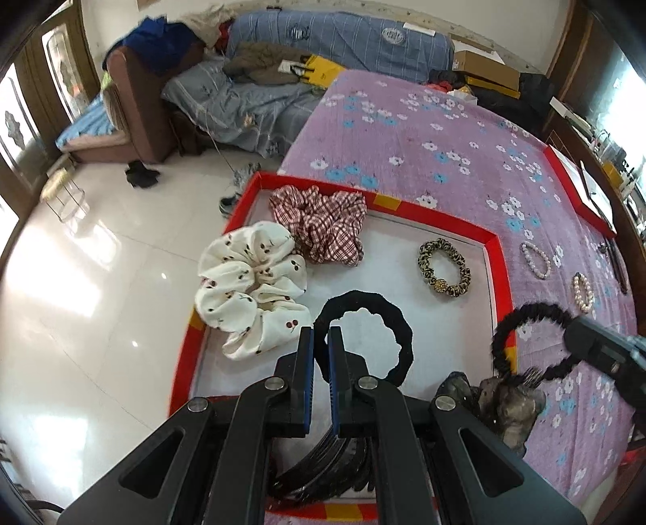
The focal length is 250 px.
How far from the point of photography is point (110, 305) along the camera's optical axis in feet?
3.062

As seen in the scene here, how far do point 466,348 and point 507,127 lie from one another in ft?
2.033

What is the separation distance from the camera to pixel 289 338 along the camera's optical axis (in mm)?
151

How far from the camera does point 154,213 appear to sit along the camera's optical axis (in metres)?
1.184

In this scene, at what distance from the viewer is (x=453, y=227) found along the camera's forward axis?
0.765 feet

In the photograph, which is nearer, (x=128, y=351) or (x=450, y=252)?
(x=450, y=252)

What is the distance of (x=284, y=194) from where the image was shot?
0.202 m

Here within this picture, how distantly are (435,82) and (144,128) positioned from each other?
67.05 inches

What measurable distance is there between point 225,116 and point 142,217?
2.491 feet

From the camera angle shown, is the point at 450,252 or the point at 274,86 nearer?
the point at 450,252

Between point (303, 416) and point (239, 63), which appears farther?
point (239, 63)

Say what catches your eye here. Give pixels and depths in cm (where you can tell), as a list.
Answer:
- plain black hair tie (386,319)
- sofa (242,89): 106.4 cm
- grey scrunchie (505,400)
- white cherry scrunchie (250,290): 16.5 cm
- plaid scrunchie (324,223): 18.6 cm
- leopard hair tie (444,268)

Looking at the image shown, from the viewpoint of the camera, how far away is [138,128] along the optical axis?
1034 millimetres

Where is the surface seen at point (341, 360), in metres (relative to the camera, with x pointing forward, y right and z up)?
(0.092, 0.008, -0.035)

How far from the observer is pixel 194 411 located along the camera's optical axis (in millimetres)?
62

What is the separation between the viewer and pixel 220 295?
0.147 metres

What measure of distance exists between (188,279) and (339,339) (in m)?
1.112

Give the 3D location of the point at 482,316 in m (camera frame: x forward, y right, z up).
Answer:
(0.203, 0.158, -0.046)
